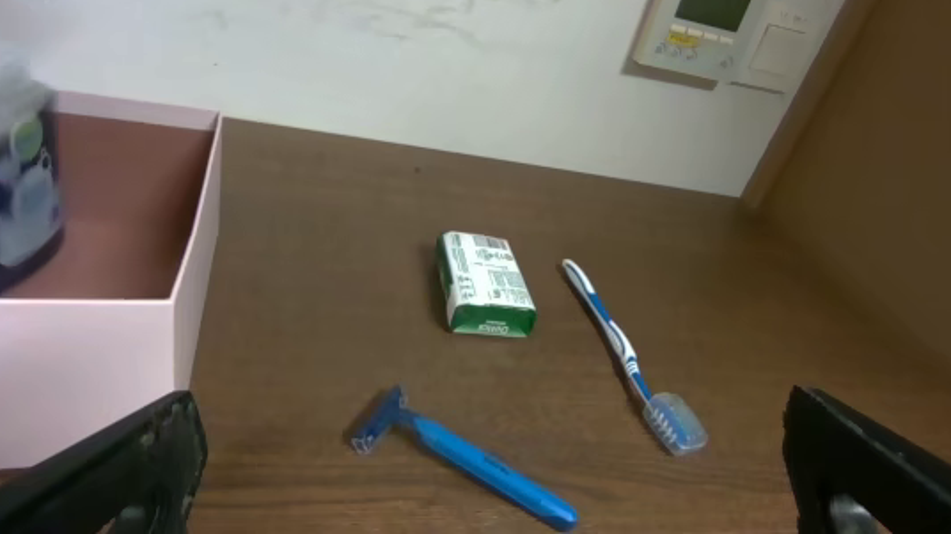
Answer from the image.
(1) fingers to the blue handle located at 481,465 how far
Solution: 209 millimeters
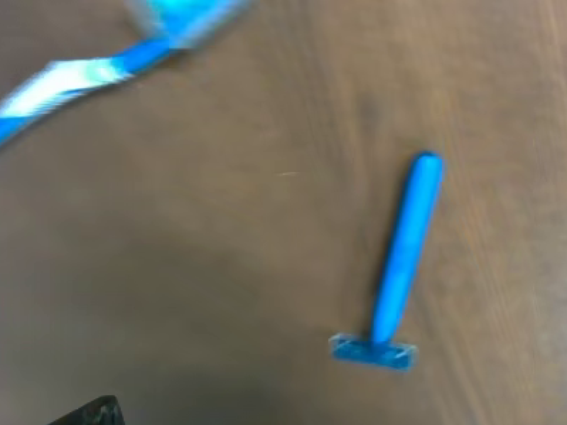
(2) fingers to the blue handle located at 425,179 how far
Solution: 122 millimeters
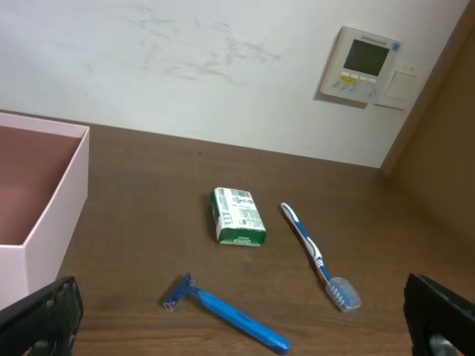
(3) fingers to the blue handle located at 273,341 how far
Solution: 212 millimeters
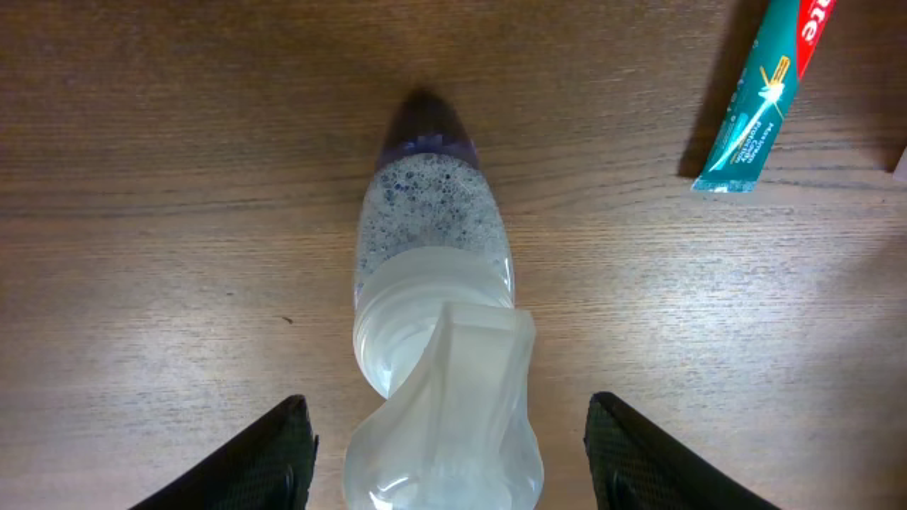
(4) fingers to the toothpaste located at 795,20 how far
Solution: 207 millimeters
